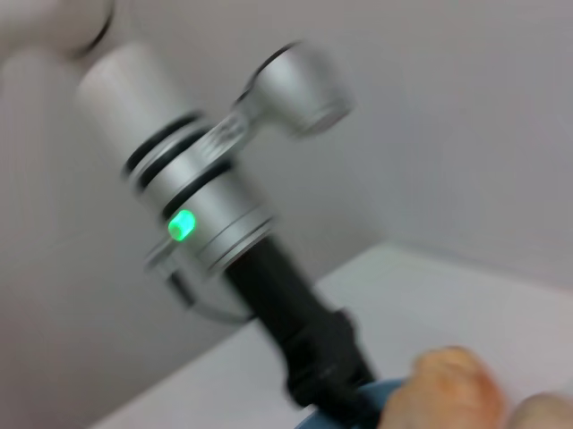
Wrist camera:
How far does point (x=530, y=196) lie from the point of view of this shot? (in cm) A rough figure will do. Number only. 58
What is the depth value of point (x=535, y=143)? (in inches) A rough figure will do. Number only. 21
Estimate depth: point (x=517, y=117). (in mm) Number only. 542
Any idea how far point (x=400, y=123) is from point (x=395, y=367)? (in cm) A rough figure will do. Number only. 31
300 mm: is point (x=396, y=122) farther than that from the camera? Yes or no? Yes.
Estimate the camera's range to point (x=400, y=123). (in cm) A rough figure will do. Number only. 71
